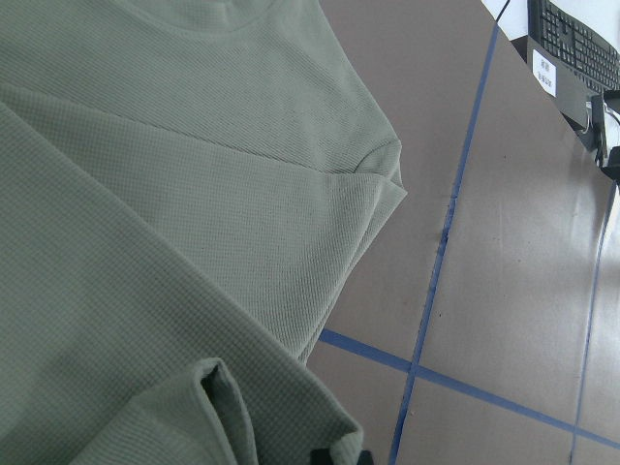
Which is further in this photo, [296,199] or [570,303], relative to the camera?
[570,303]

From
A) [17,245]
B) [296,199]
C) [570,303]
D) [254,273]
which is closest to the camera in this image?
[17,245]

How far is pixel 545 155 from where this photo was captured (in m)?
0.602

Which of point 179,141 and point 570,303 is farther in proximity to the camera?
point 570,303

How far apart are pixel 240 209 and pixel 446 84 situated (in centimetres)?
27.8

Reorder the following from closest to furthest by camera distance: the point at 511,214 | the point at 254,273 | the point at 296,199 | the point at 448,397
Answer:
the point at 254,273 → the point at 296,199 → the point at 448,397 → the point at 511,214

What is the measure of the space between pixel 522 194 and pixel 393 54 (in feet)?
0.872

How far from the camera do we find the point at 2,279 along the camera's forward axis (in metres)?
0.205

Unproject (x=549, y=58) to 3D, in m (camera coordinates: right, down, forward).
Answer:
(0.380, -0.280, 0.712)

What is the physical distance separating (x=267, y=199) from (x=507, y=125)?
36.3 cm

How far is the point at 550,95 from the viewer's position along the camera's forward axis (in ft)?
2.282

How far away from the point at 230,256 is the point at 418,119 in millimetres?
239

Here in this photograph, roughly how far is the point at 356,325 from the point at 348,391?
5.2cm

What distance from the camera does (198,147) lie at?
0.276 m

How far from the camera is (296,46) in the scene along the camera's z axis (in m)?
0.330

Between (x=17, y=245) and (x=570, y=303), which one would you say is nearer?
(x=17, y=245)

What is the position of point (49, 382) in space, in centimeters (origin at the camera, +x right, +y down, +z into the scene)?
(-11.8, 6.7, 20.4)

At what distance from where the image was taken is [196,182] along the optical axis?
0.275 meters

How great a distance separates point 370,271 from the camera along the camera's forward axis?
1.238 feet

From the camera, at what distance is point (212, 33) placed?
0.936 feet

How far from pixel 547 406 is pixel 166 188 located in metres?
0.571

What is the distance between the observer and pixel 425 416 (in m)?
0.419

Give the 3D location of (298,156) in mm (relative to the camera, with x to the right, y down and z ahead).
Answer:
(-8, -57, 328)
